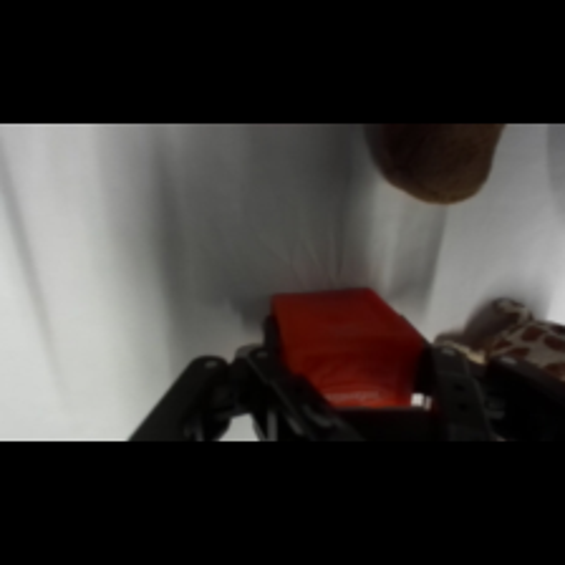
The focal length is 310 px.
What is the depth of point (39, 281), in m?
0.14
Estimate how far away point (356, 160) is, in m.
0.14
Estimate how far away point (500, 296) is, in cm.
17.3
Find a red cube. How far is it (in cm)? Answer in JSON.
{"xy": [341, 339], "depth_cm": 11.6}
